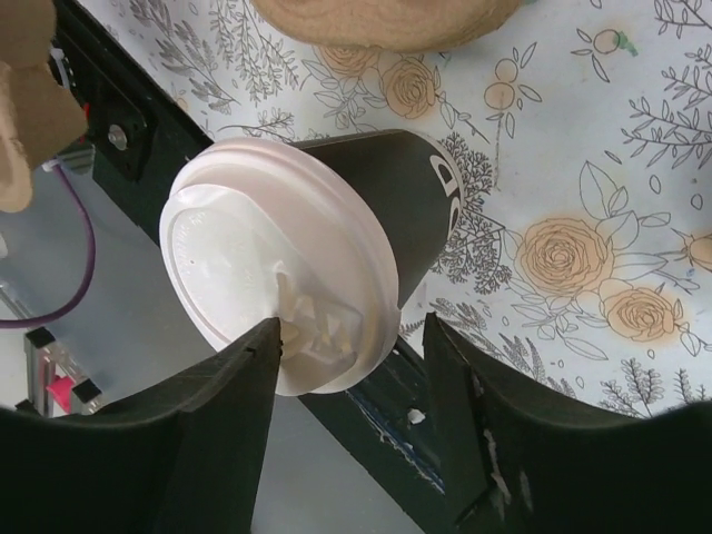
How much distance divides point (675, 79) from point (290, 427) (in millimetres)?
359

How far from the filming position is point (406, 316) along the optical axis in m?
0.26

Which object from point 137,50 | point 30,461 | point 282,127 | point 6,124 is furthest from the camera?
point 137,50

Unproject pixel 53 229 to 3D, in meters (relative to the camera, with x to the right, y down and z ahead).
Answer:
(-0.338, -0.047, 0.483)

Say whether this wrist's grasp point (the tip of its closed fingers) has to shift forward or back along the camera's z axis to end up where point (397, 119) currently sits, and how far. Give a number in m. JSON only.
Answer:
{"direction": "forward", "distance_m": 0.065}

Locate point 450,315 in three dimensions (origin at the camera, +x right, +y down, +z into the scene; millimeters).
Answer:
(53, 25, 247)

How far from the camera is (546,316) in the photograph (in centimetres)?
21.6

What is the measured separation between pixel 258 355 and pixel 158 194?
0.921 ft

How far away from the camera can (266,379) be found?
4.90 inches

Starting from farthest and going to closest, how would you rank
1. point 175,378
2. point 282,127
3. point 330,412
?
1. point 330,412
2. point 282,127
3. point 175,378

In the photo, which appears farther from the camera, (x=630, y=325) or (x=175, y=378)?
(x=630, y=325)

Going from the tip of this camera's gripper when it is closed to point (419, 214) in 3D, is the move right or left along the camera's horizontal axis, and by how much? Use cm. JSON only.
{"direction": "right", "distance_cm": 2.5}

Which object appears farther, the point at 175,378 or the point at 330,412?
the point at 330,412

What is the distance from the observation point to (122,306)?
473mm

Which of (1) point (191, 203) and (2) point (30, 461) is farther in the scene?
(1) point (191, 203)

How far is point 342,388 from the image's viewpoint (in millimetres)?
152

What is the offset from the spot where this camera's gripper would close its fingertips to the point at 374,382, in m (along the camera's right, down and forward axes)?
(0.014, 0.059, 0.160)

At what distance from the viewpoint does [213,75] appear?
0.868 feet

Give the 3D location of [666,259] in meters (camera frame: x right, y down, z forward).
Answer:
(0.128, -0.005, 0.178)

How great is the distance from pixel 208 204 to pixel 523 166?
0.14 metres

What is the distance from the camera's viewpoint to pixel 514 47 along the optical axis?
0.574 ft

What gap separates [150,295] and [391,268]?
36.6cm

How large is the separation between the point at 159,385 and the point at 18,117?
0.13 m

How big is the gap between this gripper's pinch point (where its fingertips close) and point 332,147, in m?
0.06

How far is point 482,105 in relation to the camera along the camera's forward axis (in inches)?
7.51

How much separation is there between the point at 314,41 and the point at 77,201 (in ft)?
1.25

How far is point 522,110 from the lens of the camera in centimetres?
18.3
